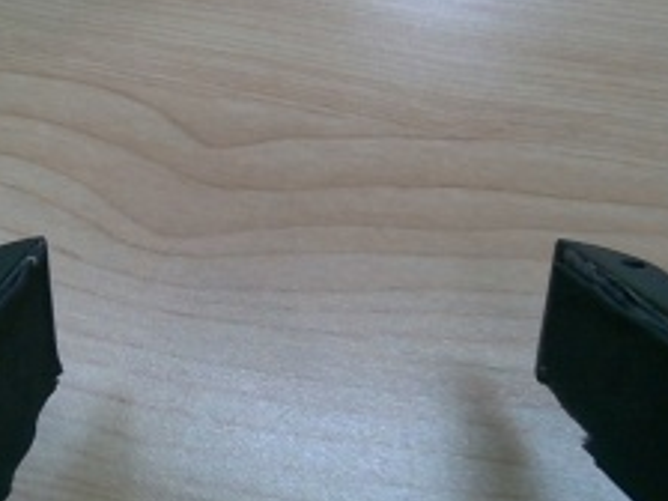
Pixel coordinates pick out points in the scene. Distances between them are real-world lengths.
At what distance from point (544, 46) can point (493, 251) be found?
0.063 meters

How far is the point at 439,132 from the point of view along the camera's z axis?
0.152m

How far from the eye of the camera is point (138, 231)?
13.2 cm

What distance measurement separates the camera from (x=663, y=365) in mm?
77

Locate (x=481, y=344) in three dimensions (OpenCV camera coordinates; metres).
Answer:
(0.027, 0.017, 0.126)

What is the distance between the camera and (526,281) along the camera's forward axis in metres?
0.134

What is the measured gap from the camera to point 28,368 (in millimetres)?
81

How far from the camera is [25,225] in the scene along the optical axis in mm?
131

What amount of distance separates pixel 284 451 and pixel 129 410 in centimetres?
2.9

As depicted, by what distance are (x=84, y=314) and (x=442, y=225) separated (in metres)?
0.075

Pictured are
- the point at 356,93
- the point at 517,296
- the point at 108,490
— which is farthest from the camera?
the point at 356,93

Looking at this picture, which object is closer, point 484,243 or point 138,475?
point 138,475

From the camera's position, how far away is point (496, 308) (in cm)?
13.0

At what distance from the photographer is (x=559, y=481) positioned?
0.115 m

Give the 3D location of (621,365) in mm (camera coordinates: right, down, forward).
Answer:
(34, 14, 83)

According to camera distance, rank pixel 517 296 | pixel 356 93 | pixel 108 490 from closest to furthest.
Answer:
pixel 108 490 < pixel 517 296 < pixel 356 93

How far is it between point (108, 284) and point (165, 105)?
0.049m

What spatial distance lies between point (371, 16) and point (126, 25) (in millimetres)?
64

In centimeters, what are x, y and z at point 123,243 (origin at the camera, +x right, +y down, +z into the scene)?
(-4.4, -0.2, 13.0)

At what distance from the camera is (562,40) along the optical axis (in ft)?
0.559

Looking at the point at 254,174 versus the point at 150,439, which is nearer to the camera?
the point at 150,439

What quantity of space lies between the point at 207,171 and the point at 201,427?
5.7 centimetres

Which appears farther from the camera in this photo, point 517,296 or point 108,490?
point 517,296
